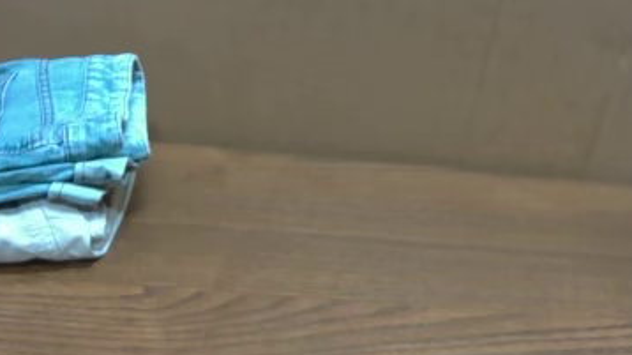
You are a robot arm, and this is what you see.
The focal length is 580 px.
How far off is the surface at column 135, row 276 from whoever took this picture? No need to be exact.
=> ~397 mm
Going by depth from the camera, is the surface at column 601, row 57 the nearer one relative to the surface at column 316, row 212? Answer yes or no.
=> No
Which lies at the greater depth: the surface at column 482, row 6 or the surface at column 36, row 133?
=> The surface at column 482, row 6
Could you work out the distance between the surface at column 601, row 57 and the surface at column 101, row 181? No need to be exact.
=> ~506 mm
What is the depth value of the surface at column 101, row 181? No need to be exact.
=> ~402 mm
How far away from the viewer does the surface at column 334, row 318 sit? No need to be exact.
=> ~379 mm
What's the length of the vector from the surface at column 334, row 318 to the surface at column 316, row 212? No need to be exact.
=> ~149 mm
